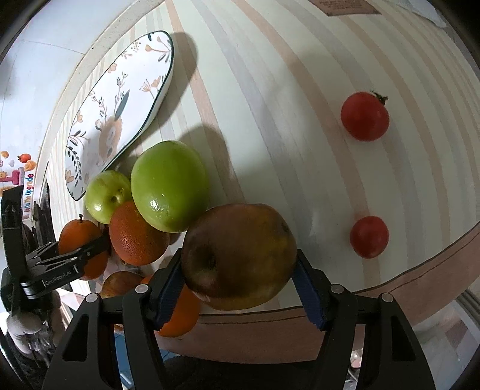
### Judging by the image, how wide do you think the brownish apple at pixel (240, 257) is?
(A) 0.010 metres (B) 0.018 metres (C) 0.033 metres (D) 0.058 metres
D

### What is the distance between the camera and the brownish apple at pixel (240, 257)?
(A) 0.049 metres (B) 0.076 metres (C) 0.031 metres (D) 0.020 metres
B

